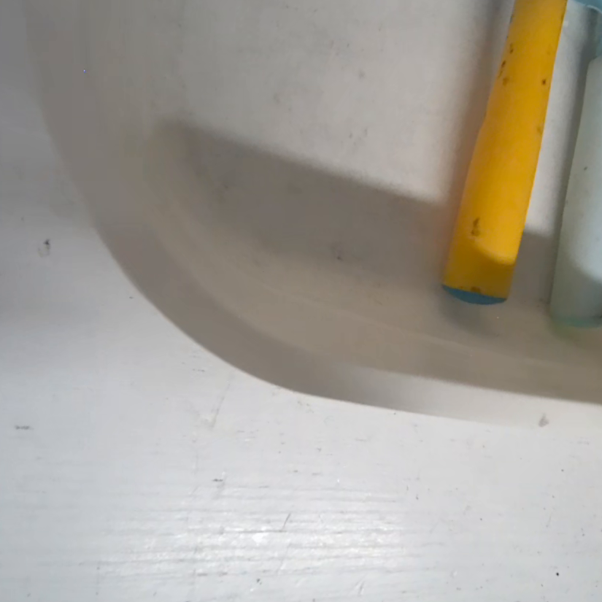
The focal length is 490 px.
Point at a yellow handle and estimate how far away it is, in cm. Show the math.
Location: (500, 152)
Opposite edges: (479, 131), (540, 146)
Apparent size = √((540 − 479)² + (146 − 131)²) = 63 px
True size ≈ 2.3 cm
Distance = focal length × true size ÷ apparent size = 490 × 2.3 ÷ 63 = 17.9 cm
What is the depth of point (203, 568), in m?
0.182
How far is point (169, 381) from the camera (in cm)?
16.6
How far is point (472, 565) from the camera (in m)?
0.234
